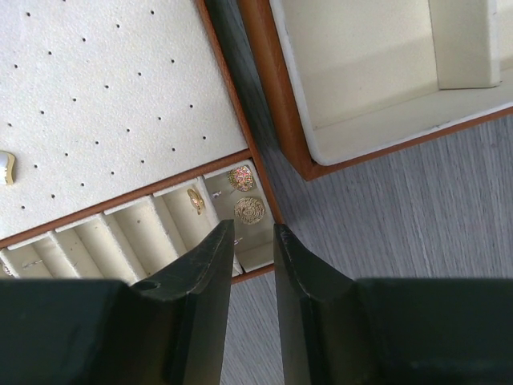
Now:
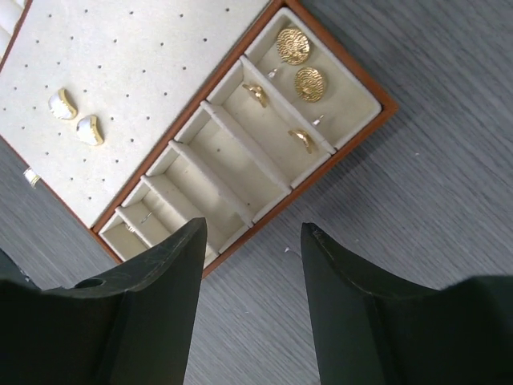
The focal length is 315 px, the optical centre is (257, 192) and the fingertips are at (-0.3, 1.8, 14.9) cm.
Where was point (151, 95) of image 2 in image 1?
[95, 167]
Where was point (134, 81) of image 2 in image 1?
[80, 146]
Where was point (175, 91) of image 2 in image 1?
[124, 176]
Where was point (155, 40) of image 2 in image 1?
[122, 123]
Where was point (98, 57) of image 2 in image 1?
[45, 103]
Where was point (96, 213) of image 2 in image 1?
out of view
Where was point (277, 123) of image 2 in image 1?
[205, 230]
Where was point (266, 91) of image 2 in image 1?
[206, 204]
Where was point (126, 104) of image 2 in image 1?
[60, 162]
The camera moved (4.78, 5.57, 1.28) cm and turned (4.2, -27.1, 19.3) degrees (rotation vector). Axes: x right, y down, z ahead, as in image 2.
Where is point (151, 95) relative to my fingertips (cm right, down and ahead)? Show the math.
Same point in image 1: (95, 167)
Lens distortion: small
Without the rotation = (95, 167) rotated by (-4.2, 27.1, -19.3) degrees = (258, 217)
Disparity in y = 217 - 95 = 122 px
Pixels from centre = 217 - 192 = 25 px
Depth = (focal length · move down - pixels from centre · move ahead) / disparity = (315 · 5.57 - 25 · 1.28) / 122 = (1754.55 - 32) / 122 = 1722.55 / 122 = 14.1 cm
Right of the camera = (x - centre x) · depth / focal length = (151 - 257) · 14.1 / 315 = -4.7 cm
Down from the camera = (y - centre y) · depth / focal length = (95 - 192) · 14.1 / 315 = -4.3 cm
From the fingertips = (right, down, depth) - fingertips = (-4.7, -4.3, 14.1) - (-0.3, 1.8, 14.9) = (-4.4, -6.1, -0.8) cm
Between the fingers? no
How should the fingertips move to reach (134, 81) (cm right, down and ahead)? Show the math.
Same point in image 1: (80, 146)
Lens distortion: small
Without the rotation = (80, 146) rotated by (-4.2, 27.1, -19.3) degrees = (242, 204)
Disparity in y = 204 - 81 = 123 px
Pixels from centre = 204 - 192 = 12 px
Depth = (focal length · move down - pixels from centre · move ahead) / disparity = (315 · 5.57 - 12 · 1.28) / 123 = (1754.55 - 15.36) / 123 = 1739.19 / 123 = 14.1 cm
Right of the camera = (x - centre x) · depth / focal length = (134 - 257) · 14.1 / 315 = -5.5 cm
Down from the camera = (y - centre y) · depth / focal length = (81 - 192) · 14.1 / 315 = -5.0 cm
From the fingertips = (right, down, depth) - fingertips = (-5.5, -5.0, 14.1) - (-0.3, 1.8, 14.9) = (-5.2, -6.8, -0.8) cm
Between the fingers? no
